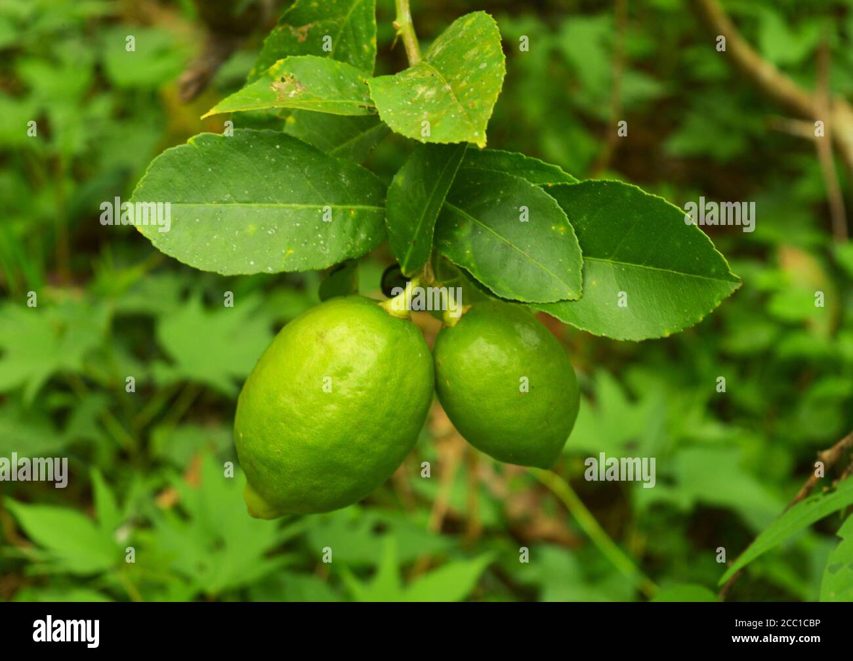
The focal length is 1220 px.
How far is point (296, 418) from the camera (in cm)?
42.4
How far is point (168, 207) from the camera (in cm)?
41.5
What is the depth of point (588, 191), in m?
0.435
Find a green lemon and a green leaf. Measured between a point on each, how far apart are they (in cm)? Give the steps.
Green lemon: pixel (331, 408), depth ≈ 42.2 cm
Green leaf: pixel (261, 204), depth ≈ 42.6 cm
Offset across the image ≈ 7.5 cm
Depth offset = 42.6 − 42.2 = 0.4 cm
Distance = √(offset across the image² + depth offset²) = √(7.5² + 0.4²) = 7.5 cm
